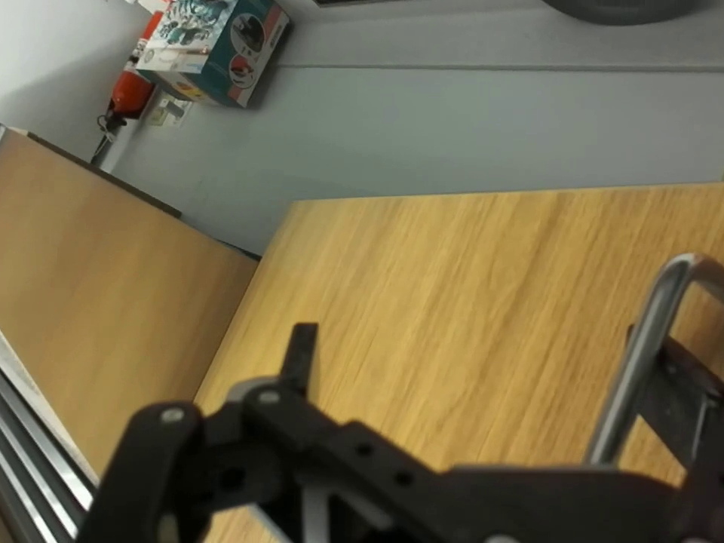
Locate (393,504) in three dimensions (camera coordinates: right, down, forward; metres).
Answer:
(0.004, 0.034, 0.080)

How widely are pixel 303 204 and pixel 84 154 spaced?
1.380m

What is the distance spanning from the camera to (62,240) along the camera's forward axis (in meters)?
0.392

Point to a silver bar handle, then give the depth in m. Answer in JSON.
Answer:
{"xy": [639, 360], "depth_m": 0.147}

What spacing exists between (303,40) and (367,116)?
0.347 m

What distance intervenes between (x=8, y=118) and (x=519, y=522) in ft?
5.824

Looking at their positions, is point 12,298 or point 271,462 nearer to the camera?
point 271,462

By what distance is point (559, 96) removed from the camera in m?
0.843

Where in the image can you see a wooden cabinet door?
(447, 301)

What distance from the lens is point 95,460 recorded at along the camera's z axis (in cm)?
45.2

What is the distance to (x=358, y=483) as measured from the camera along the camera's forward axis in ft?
0.276

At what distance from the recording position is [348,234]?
478mm

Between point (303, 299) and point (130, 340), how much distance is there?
5.80 inches

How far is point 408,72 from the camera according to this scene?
105.3 cm

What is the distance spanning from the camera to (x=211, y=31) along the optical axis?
1203mm

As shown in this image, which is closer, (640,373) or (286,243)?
(640,373)

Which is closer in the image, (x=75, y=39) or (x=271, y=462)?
(x=271, y=462)

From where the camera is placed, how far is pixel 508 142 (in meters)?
0.866

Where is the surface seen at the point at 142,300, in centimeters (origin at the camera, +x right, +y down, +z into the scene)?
(-18.1, 2.4, 45.5)
